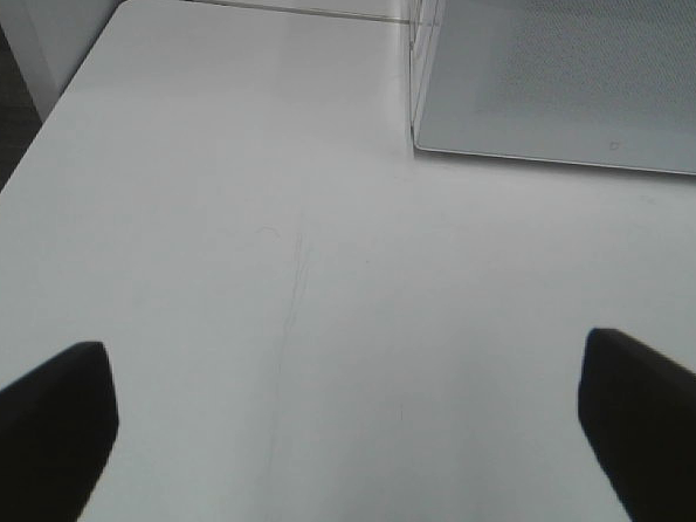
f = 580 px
> Am I right that the point at [385, 301] is closer to the camera than the point at [153, 498], or not? Answer yes or no.
no
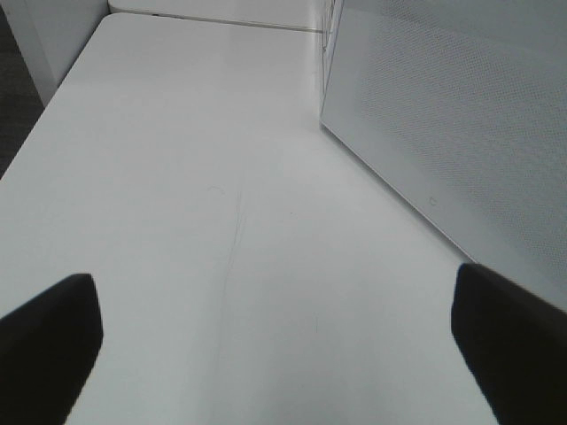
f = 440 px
> Am I right that the point at [68, 230] is closer to the camera than the point at [247, 16], or not? Answer yes or no.
yes
